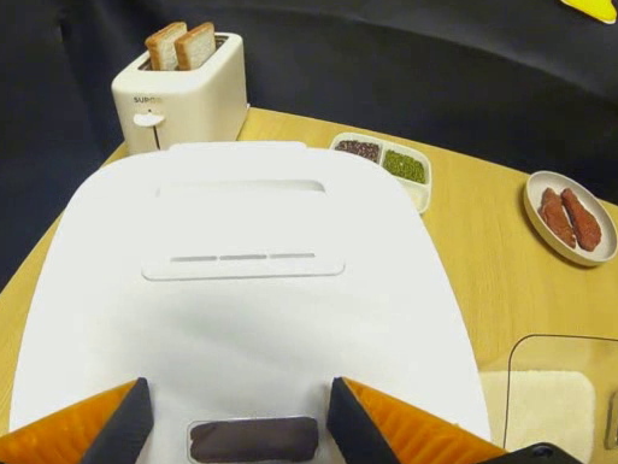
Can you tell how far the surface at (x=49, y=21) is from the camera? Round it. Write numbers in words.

forty-nine centimetres

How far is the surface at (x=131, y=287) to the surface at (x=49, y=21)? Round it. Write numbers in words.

sixty-nine centimetres

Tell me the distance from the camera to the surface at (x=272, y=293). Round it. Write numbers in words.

nineteen centimetres

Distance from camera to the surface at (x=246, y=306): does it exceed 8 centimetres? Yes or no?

yes

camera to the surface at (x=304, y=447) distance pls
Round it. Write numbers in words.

fourteen centimetres

